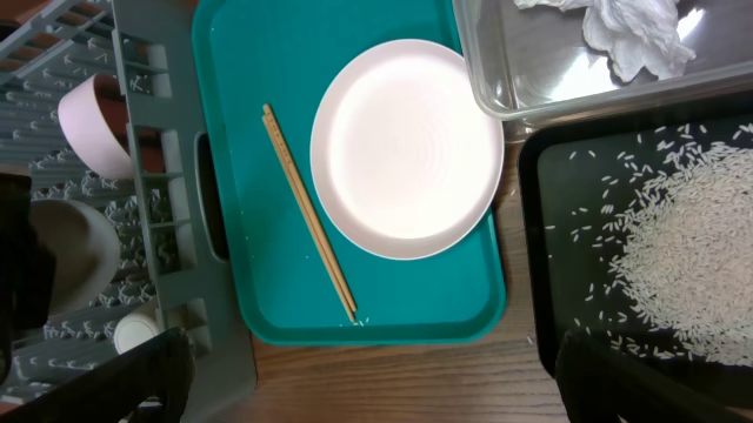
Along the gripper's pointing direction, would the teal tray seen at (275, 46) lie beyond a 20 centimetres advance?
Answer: Yes
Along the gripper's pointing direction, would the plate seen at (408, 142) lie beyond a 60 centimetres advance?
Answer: No
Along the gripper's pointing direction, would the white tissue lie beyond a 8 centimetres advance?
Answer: Yes
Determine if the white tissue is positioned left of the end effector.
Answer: No
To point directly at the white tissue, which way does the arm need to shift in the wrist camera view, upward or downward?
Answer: That's a move up.
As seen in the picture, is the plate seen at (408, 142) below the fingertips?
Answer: No.
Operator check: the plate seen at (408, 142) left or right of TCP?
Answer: It's right for the plate seen at (408, 142).
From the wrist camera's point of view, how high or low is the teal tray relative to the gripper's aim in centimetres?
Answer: 6.2 centimetres up in the tool frame.
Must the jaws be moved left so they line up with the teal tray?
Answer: Yes
